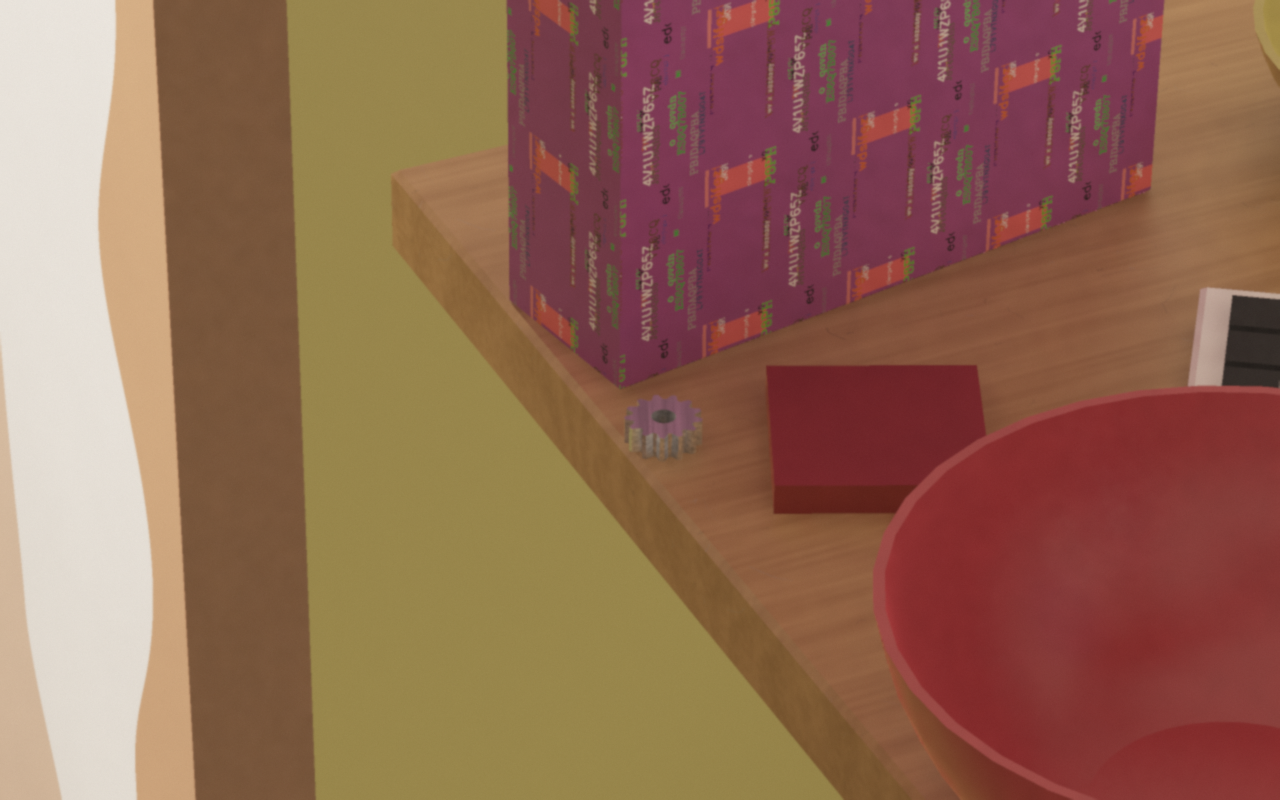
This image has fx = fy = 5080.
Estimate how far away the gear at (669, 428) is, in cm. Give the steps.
Actual size ≈ 2.2 cm
Endpoints: (624, 428), (701, 428)
Size in the image = 701 − 624 = 77 px
Depth = focal length × actual size ÷ size in the image = 5080 × 2.2 ÷ 77 = 145.1 cm
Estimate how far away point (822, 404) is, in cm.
143.0
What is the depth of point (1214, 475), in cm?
133.1
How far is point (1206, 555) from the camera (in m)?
1.33
